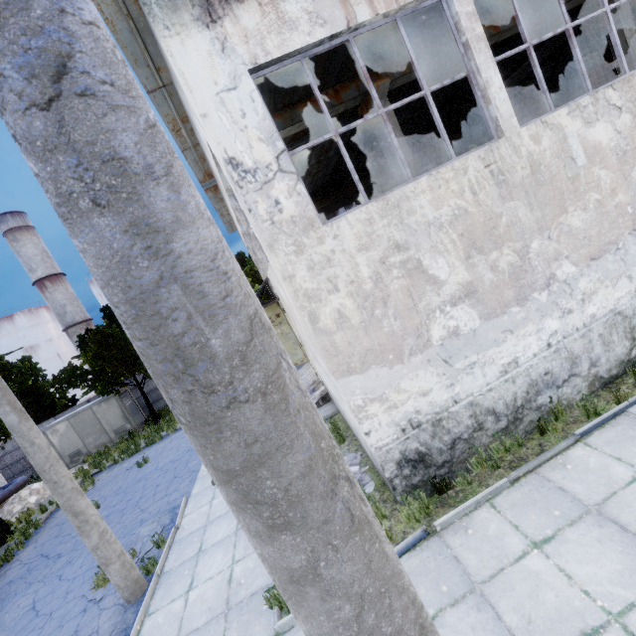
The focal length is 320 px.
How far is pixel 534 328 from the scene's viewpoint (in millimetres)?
6133

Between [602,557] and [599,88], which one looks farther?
[599,88]

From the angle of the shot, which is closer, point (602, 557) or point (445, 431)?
point (602, 557)

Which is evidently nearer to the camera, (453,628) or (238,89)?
(453,628)

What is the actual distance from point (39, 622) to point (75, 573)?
1.37 m

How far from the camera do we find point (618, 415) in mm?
5754

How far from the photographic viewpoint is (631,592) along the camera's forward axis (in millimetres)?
3576

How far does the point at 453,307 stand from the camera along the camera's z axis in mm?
5824

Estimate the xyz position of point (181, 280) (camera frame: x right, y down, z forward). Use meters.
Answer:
(-0.34, -0.09, 0.80)

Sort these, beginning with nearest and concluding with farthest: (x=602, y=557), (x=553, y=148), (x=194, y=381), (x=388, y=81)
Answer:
(x=194, y=381) < (x=602, y=557) < (x=553, y=148) < (x=388, y=81)

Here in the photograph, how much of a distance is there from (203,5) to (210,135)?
1886 mm

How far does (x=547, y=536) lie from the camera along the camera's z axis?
14.8 feet

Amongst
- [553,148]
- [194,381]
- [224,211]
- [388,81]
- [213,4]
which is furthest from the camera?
[224,211]

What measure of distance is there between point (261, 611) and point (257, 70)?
9043mm

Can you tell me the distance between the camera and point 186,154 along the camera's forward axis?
10492 millimetres

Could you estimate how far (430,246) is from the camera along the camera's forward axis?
566 cm

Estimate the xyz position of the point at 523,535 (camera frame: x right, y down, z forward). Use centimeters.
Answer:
(301, 318, 466)

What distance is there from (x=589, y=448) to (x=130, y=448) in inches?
888

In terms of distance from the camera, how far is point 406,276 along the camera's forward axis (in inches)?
222

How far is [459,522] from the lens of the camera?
530 centimetres

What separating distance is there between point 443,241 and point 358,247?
1590 millimetres

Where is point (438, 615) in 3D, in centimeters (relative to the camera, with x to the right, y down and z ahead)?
(161, 396, 423)

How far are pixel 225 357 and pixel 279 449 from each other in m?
0.29
